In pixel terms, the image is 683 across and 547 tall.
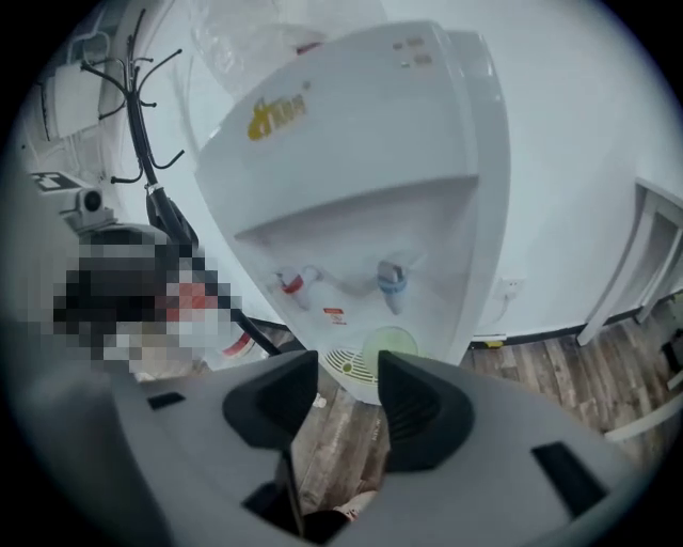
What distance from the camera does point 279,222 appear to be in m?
0.174

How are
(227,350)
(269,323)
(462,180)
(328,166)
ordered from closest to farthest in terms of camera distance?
(462,180) → (328,166) → (227,350) → (269,323)

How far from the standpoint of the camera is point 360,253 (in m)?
0.176

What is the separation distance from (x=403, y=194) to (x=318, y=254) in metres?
0.115

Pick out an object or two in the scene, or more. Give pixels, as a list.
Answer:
- red tap [292,283]
- white water dispenser [362,159]
- pale green cup [390,344]

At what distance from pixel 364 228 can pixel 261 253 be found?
5.78 inches

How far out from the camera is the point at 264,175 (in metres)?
0.135

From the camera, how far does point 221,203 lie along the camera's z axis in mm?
165

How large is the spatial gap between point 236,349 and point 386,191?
98.3 centimetres

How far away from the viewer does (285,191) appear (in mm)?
142

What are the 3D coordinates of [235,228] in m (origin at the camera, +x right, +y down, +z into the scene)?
(-0.142, -0.057, 0.185)

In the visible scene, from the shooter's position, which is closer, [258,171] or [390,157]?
[390,157]

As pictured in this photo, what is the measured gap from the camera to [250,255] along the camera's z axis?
0.695 feet

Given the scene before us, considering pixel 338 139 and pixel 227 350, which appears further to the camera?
pixel 227 350

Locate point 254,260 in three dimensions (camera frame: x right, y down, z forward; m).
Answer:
(-0.129, -0.016, 0.216)

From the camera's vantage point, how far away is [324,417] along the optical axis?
0.514m

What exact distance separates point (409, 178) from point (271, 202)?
133 millimetres

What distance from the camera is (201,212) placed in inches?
23.60
